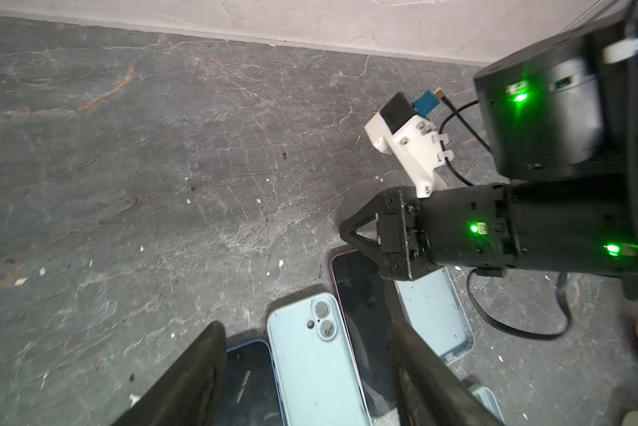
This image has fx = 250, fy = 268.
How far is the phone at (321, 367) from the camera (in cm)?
24.1
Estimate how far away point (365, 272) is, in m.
0.277
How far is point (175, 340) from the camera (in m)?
0.219
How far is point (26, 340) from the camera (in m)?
0.193
